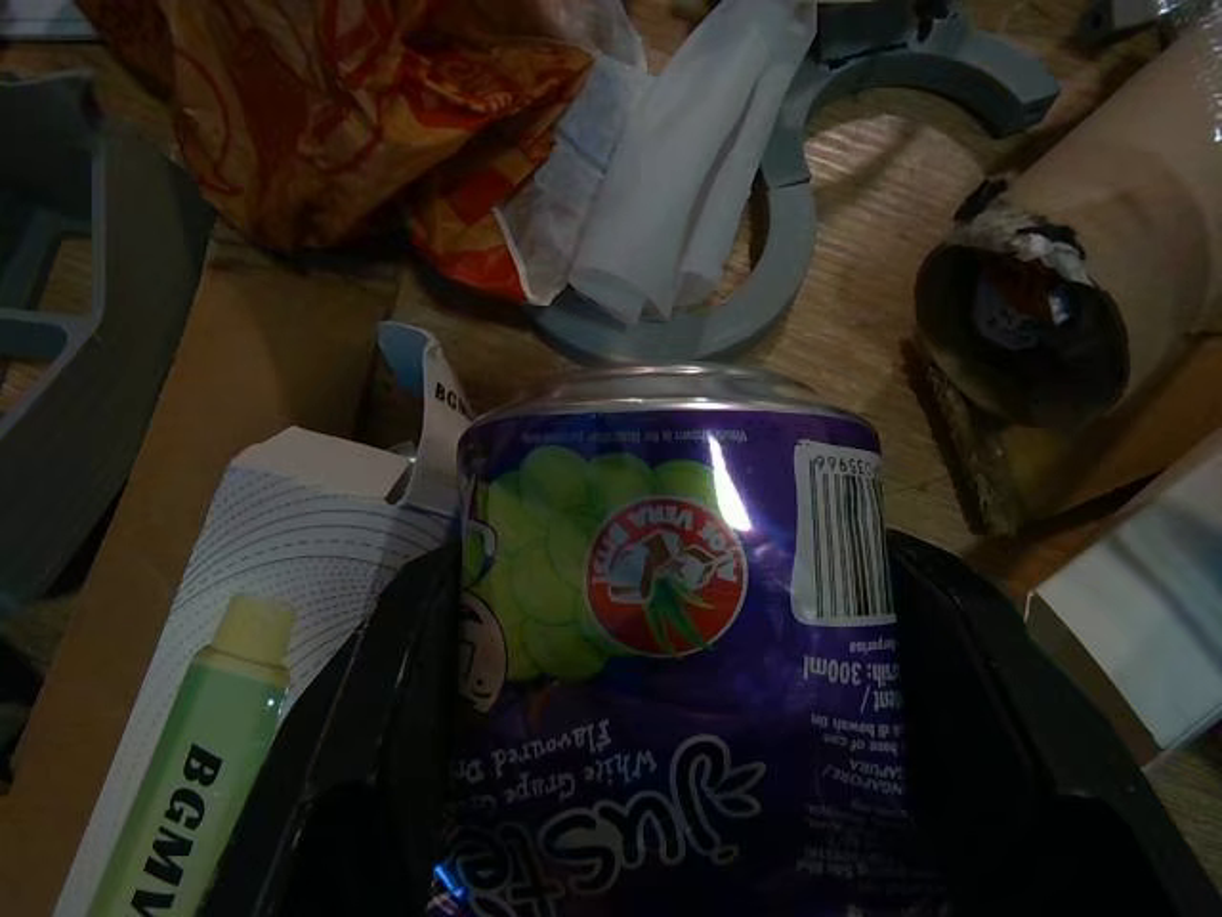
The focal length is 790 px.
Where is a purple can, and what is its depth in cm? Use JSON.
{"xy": [680, 740], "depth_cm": 7.7}
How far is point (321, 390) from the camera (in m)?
0.142
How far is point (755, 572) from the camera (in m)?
0.080
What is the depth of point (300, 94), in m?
0.126
